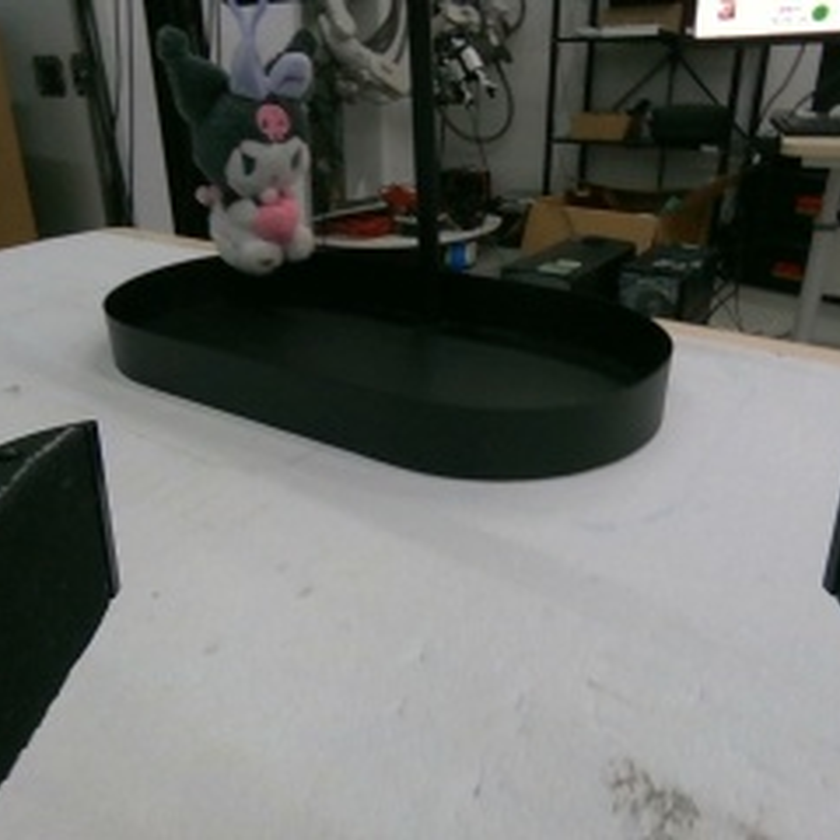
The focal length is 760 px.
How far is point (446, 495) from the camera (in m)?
0.270
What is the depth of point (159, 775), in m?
0.167
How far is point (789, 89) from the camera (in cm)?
275.3
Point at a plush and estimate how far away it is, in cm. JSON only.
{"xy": [243, 110], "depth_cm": 39.5}
